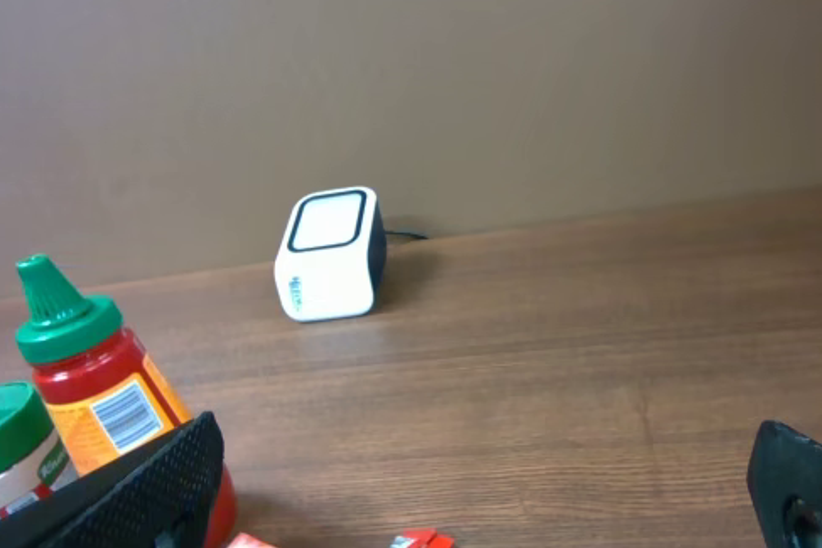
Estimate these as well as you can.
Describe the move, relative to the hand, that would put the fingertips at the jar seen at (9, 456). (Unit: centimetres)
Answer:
left: 25.5, down: 15.1, forward: 14.4
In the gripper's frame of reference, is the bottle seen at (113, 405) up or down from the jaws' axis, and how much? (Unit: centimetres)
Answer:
down: 10.3
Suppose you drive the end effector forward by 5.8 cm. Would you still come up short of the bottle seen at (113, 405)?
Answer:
yes
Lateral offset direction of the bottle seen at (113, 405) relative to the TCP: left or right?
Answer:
left
